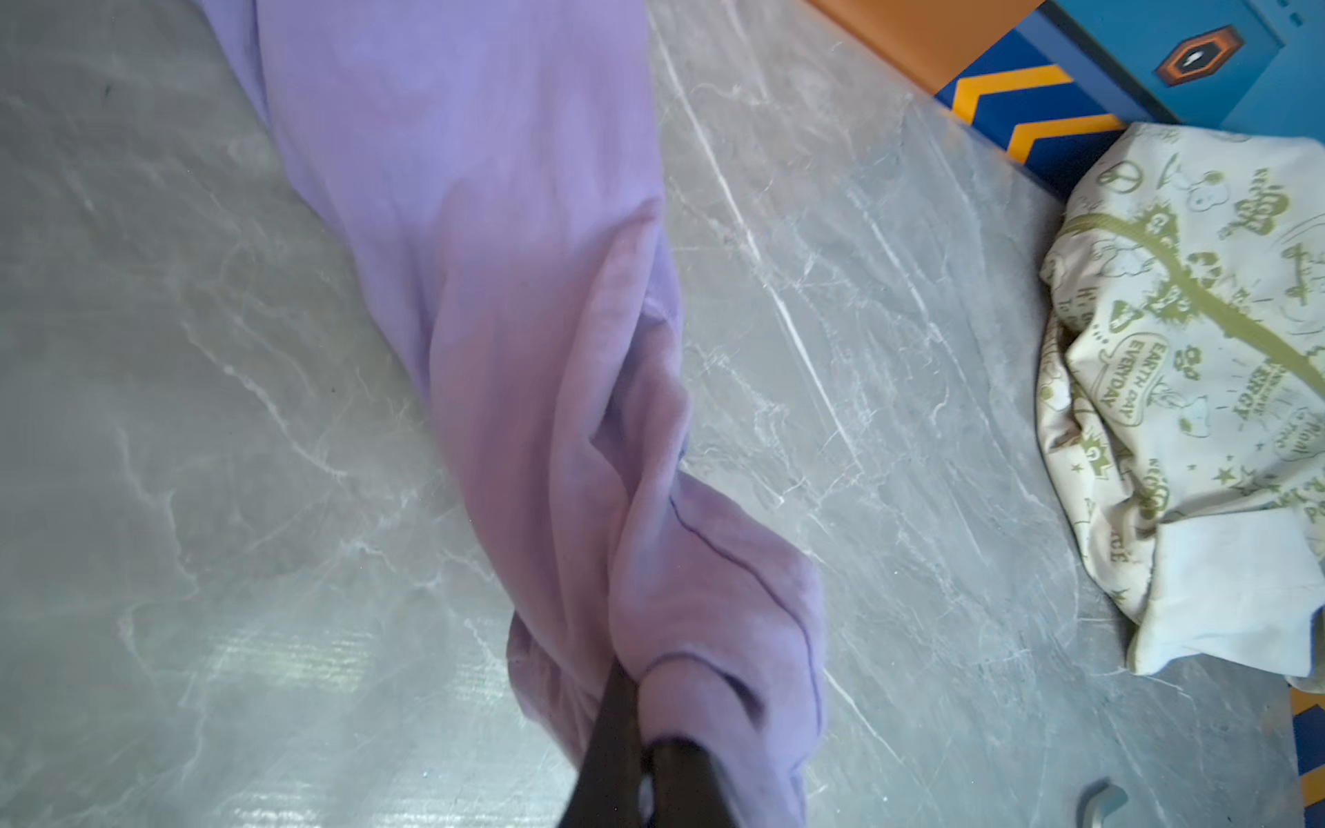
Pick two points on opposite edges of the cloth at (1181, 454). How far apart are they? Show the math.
True size ≈ 40.8 cm
Edges: (1181, 127), (1181, 655)
Apparent size = 655 - 127 = 528 px
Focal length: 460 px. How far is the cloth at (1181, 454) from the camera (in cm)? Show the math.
Distance from the camera = focal length * true size / apparent size = 460 * 40.8 / 528 = 35.5 cm
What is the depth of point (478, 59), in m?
0.214
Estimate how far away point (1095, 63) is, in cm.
39.5
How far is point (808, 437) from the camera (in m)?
0.298
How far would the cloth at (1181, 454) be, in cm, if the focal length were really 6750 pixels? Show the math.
Distance from the camera = focal length * true size / apparent size = 6750 * 40.8 / 528 = 521.6 cm
